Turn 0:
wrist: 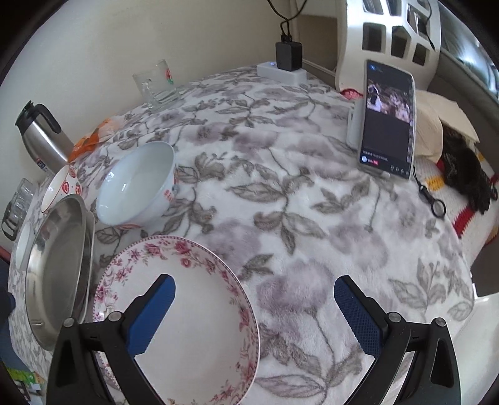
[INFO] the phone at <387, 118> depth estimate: 6.6 inches.
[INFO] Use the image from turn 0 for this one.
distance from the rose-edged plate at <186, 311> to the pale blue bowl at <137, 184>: 6.5 inches.
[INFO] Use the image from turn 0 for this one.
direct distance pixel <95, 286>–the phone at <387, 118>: 16.8 inches.
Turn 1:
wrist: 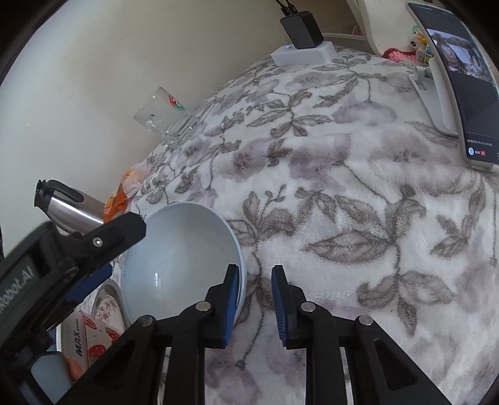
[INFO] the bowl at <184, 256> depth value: 6.4 inches.
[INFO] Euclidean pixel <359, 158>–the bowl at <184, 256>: 6.7 inches.
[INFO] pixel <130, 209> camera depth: 13.4 inches.
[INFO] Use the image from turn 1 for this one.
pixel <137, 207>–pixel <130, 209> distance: 1.3 inches.
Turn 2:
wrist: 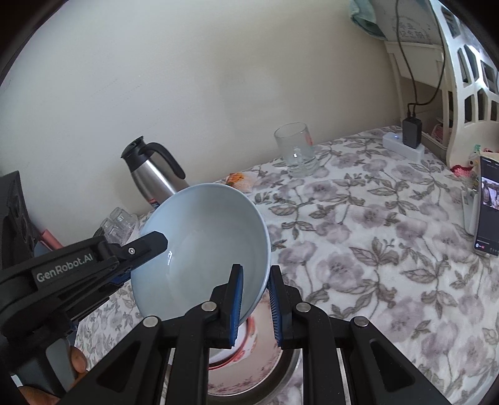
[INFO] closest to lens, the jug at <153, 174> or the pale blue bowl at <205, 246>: The pale blue bowl.
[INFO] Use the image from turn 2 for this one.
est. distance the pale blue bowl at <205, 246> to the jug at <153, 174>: 15.1 inches.
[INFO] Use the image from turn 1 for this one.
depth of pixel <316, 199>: 5.6 inches.
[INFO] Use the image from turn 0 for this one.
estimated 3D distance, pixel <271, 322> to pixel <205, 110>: 13.8 inches.
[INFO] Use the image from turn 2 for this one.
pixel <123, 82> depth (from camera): 14.8 inches.
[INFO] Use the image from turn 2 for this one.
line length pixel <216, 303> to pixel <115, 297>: 23.1 inches.
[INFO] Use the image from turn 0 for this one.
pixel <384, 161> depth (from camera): 7.1 inches.
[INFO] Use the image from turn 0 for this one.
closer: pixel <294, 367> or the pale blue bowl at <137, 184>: Pixel <294, 367>.
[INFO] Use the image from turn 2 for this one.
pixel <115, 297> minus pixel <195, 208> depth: 11.3 inches.
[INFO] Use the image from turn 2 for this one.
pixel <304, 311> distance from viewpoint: 2.9 inches.
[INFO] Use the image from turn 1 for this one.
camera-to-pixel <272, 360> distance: 4.4 inches.
